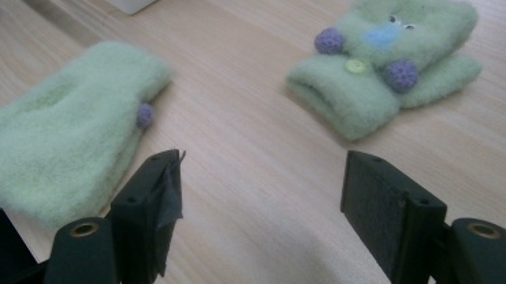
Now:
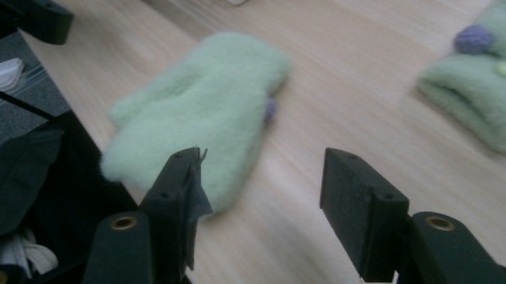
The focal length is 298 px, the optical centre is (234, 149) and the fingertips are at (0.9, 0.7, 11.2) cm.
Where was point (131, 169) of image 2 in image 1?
out of view
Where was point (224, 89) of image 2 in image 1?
[97, 97]
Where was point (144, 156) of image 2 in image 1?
out of view
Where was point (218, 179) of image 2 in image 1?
[80, 185]
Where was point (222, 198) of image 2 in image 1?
[83, 204]
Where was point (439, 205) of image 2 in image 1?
[295, 192]
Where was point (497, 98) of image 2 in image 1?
[340, 92]
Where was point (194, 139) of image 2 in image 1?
[57, 148]
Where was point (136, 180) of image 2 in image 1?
out of view
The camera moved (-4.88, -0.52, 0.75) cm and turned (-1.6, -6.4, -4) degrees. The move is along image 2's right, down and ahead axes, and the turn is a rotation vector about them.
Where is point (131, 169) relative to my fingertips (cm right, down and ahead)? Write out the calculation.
Same point in image 1: out of view, so can't triangulate
Depth by eye ≈ 13.6 cm
Right of the camera = (x − centre x) × depth ÷ focal length = (131 − 234) × 13.6 ÷ 298 = -4.7 cm
Down from the camera = (y − centre y) × depth ÷ focal length = (169 − 149) × 13.6 ÷ 298 = 0.9 cm
Offset = (right, down, depth) − fingertips = (-4.7, 0.9, 13.6) − (0.9, 0.7, 11.2) = (-5.6, 0.2, 2.4) cm
Would closing now pinch that exact spot? no
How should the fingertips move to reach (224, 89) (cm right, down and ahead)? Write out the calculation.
Same point in image 1: (97, 97)
Lens distortion: small
With the camera's turn undone = (97, 97) rotated by (1.6, 6.4, 4) degrees = (139, 83)
Disparity in x = 139 − 224 = -85 px
Pixels from centre = 139 − 234 = -95 px
Depth = (focal length × move right − pixels from centre × move ahead) ÷ disparity = (298 × (-4.88) − (-95) × 0.75) ÷ (-85) = (-1454.24 − (-71.25)) ÷ (-85) = -1382.99 ÷ (-85) = 16.3 cm
Right of the camera = (x − centre x) × depth ÷ focal length = (224 − 234) × 16.3 ÷ 298 = -0.5 cm
Down from the camera = (y − centre y) × depth ÷ focal length = (89 − 149) × 16.3 ÷ 298 = -3.3 cm
Offset = (right, down, depth) − fingertips = (-0.5, -3.3, 16.3) − (0.9, 0.7, 11.2) = (-1.4, -4.0, 5.1) cm
Would closing now pinch that exact spot? no
